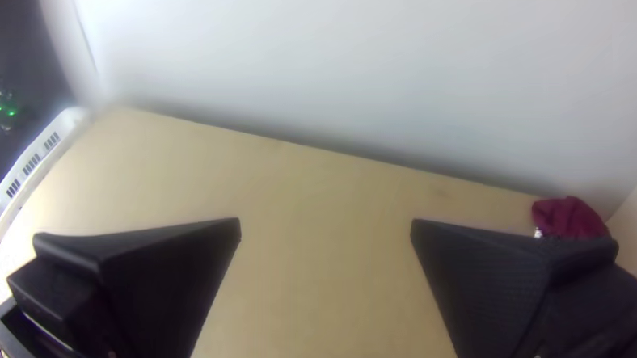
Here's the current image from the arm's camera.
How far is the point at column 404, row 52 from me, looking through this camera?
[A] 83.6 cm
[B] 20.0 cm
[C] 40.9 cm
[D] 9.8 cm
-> [C]
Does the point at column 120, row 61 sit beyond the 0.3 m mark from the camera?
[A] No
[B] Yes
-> [B]
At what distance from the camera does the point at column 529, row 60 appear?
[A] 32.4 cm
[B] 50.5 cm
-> [A]
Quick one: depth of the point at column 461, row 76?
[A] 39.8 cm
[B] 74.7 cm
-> [A]
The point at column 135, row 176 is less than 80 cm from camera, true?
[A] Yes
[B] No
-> [A]
